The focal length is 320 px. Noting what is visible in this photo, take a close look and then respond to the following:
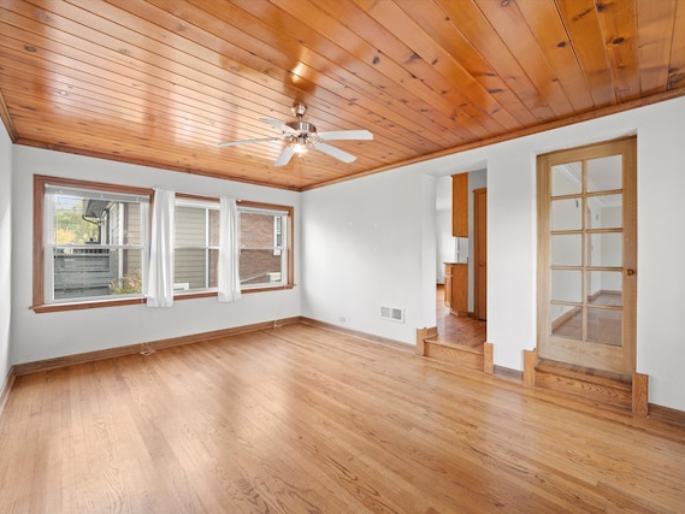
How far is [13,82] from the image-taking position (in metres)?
2.33

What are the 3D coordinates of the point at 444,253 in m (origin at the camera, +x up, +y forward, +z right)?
(0.12, 10.72, 3.45)

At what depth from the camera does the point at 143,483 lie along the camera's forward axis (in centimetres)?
184

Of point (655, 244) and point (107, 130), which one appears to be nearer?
point (655, 244)

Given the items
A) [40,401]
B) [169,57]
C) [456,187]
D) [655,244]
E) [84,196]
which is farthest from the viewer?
[456,187]

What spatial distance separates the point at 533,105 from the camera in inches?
101

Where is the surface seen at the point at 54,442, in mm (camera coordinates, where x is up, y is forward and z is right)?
(-1250, 2249, -1933)

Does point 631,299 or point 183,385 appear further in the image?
point 183,385

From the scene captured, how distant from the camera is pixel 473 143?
11.4 feet

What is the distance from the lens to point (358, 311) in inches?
191

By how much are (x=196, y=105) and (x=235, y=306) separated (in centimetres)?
322

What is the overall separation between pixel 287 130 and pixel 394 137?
124 centimetres

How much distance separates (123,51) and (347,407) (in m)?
2.88

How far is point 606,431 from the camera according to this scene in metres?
2.23

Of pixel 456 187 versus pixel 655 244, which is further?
pixel 456 187

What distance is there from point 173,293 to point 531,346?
4.45 metres

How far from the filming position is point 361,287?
4805 millimetres

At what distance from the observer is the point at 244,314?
17.1 feet

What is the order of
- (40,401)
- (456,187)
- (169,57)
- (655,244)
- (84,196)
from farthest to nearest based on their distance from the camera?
(456,187) > (84,196) > (40,401) > (655,244) > (169,57)

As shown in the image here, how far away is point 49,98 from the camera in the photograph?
8.38 ft

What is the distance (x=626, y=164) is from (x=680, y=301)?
1.18m

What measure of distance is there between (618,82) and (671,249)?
1.28 meters

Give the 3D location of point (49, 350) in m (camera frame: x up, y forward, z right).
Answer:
(-1.03, 3.68, -3.21)
